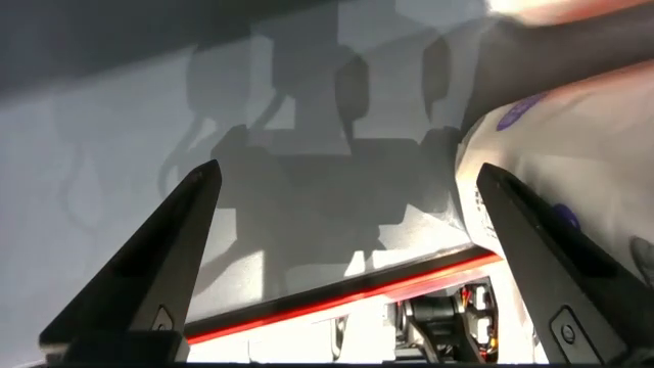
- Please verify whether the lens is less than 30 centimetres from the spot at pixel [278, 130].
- yes
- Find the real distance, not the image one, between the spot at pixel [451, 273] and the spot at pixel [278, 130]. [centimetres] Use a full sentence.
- The vector from the spot at pixel [451, 273] to the spot at pixel [278, 130] has a length of 11.6 centimetres.
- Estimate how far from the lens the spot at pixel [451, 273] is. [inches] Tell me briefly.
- The spot at pixel [451, 273] sits 6.9 inches from the camera.
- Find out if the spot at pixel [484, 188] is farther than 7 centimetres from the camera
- yes
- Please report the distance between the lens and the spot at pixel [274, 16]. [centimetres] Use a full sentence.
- Looking through the camera, the spot at pixel [274, 16] is about 16.8 centimetres away.
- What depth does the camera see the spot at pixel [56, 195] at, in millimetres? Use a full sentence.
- Relative to the camera, the spot at pixel [56, 195] sits at a depth of 171 millimetres.
